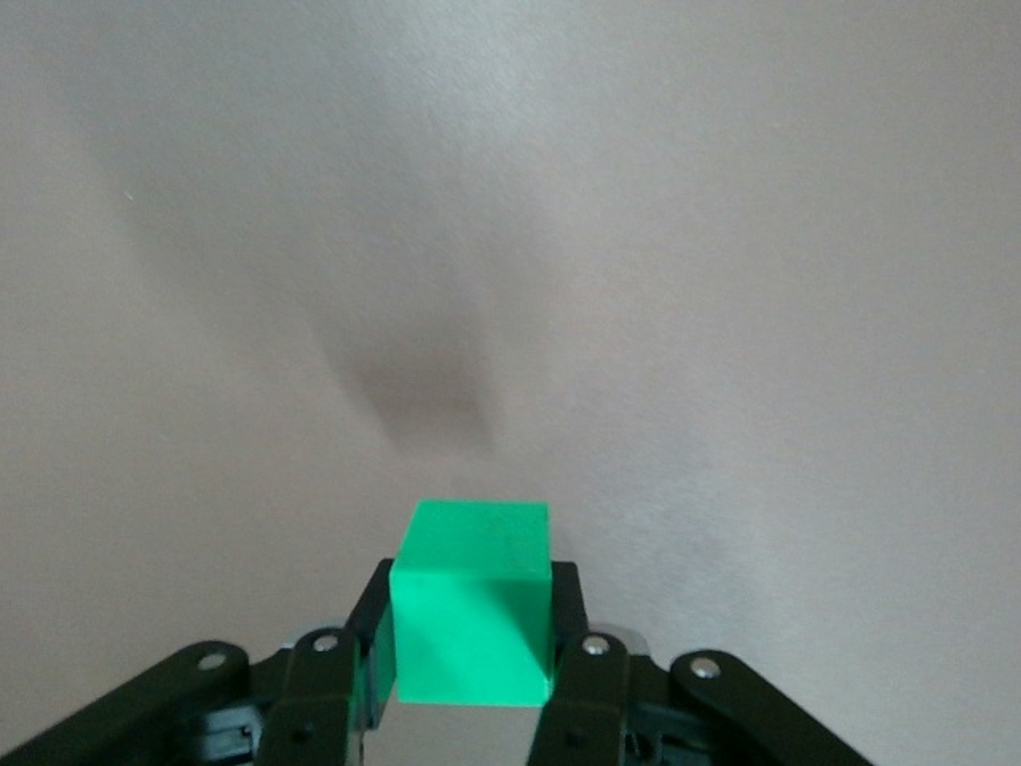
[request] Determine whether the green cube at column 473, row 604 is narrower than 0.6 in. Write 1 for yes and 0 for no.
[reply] 0
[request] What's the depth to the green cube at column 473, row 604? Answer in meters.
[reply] 0.129 m
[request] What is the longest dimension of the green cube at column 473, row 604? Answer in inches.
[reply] 1.9 in
